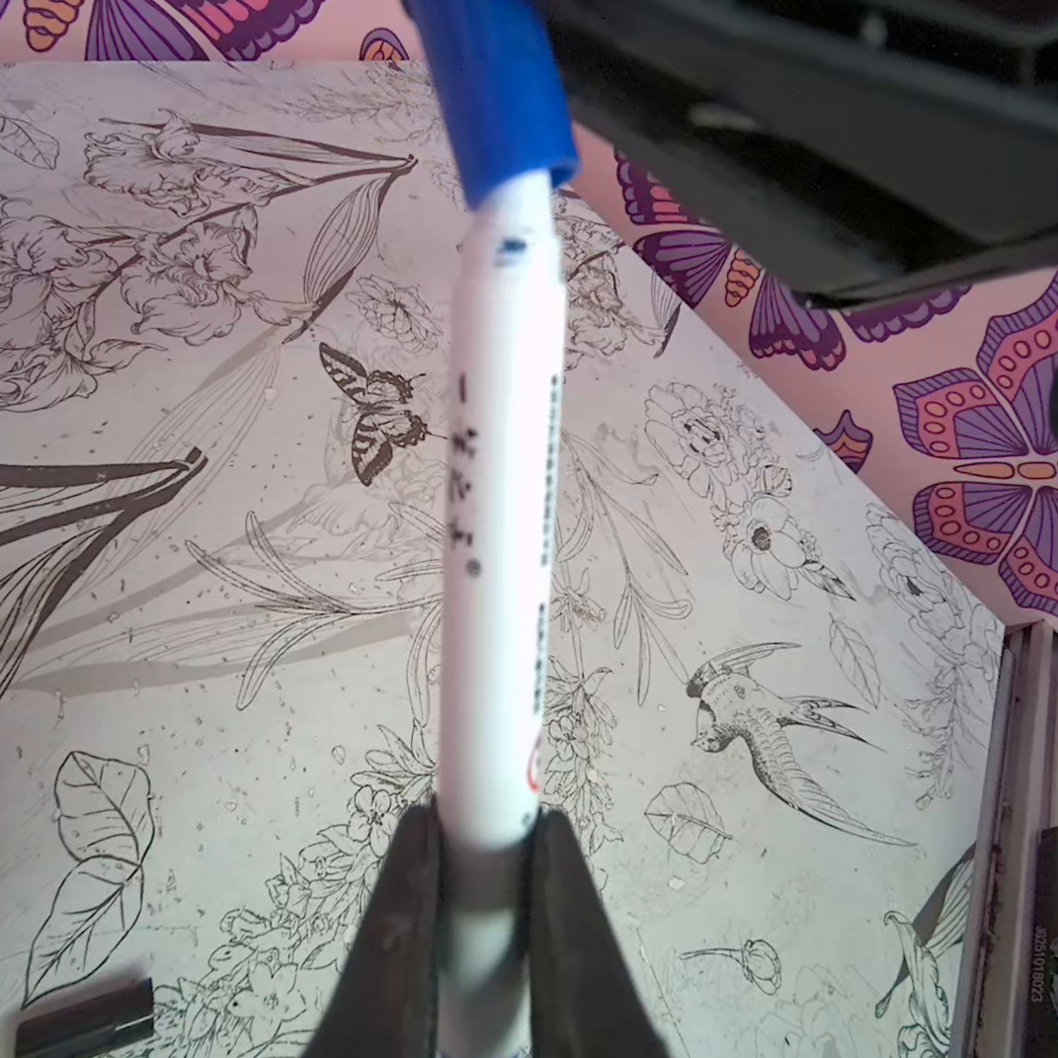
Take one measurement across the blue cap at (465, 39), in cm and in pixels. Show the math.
Physical span ≈ 1.3 cm
Edge pixels: (425, 53), (536, 15)
Span in pixels = √((536 − 425)² + (53 − 15)²) = 117 px
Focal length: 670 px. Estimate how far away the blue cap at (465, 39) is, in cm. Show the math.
Depth = focal length × physical span ÷ span in pixels = 670 × 1.3 ÷ 117 = 7.4 cm
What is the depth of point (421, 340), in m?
0.427
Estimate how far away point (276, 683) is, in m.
0.273
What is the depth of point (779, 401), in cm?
59.3
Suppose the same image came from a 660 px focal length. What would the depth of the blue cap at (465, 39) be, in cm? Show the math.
Depth = focal length × physical span ÷ span in pixels = 660 × 1.3 ÷ 117 = 7.3 cm
